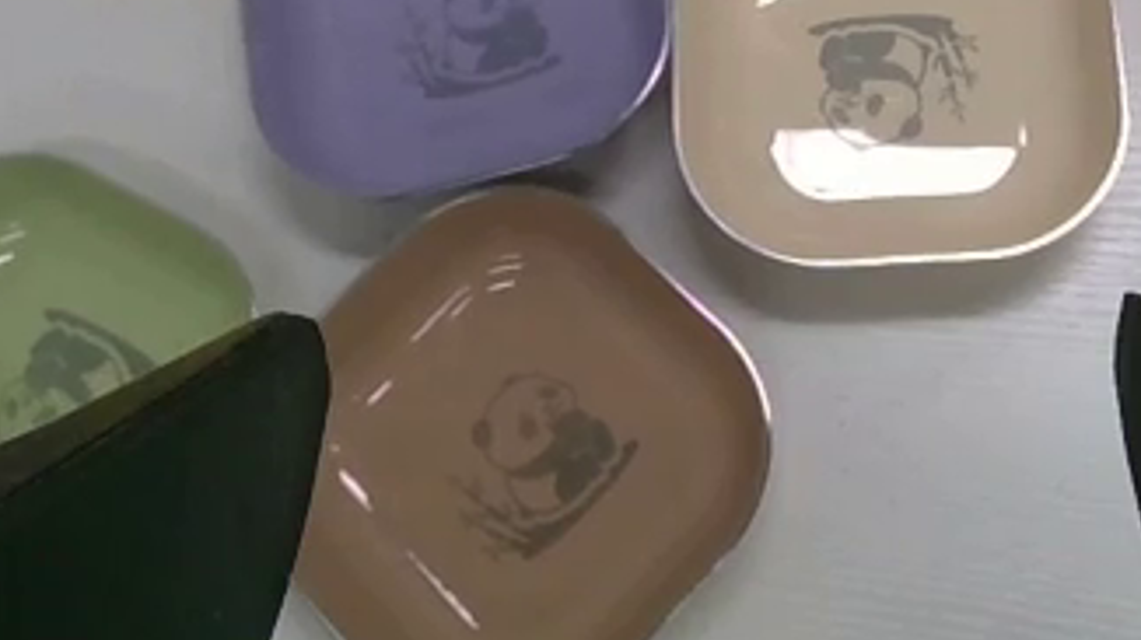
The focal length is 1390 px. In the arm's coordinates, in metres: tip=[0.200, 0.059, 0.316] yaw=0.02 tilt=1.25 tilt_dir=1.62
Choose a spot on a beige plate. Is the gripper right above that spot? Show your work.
Beige plate: pixel (894, 26)
Spot straight below the gripper: (832, 572)
Offset right in the image ≈ 0.026 m
Offset up in the image ≈ 0.182 m
Image right, in the arm's axes = (cos(yaw), sin(yaw)) = (cos(0.02), sin(0.02)) = (1.000, 0.020)
Image up, in the arm's axes = (-sin(yaw), cos(yaw)) = (-0.020, 1.000)
Move = offset right · image right + offset up · image up = 0.026 · (1.000, 0.020) + 0.182 · (-0.020, 1.000) = (0.022, 0.183) m
Goal = tip + move = (0.200, 0.059) + (0.022, 0.183) = (0.222, 0.242) m
Distance to move = √(0.022² + 0.183²) = 0.184 m
Lined up (within 0.02 m)? 0.184 ≥ 0.02, so no
